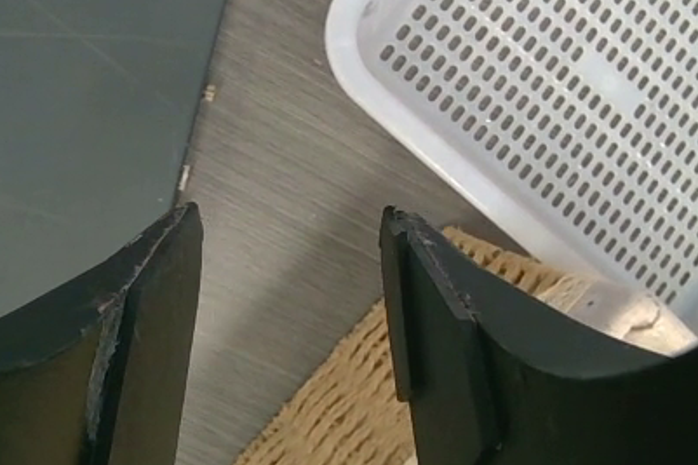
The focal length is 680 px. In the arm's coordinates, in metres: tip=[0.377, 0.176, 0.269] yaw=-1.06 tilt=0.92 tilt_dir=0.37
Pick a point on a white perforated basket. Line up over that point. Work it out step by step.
White perforated basket: at (601, 16)
Spot straight below the gripper: (226, 187)
Gap right in the picture ≈ 0.239 m
Gap up in the picture ≈ 0.109 m
Picture right, in the arm's axes = (cos(yaw), sin(yaw)) = (cos(-1.06), sin(-1.06)) = (0.489, -0.872)
Picture up, in the arm's axes = (-sin(yaw), cos(yaw)) = (0.872, 0.489)
Move = gap right * picture right + gap up * picture up = 0.239 * (0.489, -0.872) + 0.109 * (0.872, 0.489) = (0.212, -0.155) m
Target = tip + move = (0.377, 0.176) + (0.212, -0.155) = (0.589, 0.021) m
Length of the move = sqrt(0.212^2 + (-0.155)^2) = 0.263 m
Lined up before the move (within 0.02 m)? 0.263 >= 0.02, so no
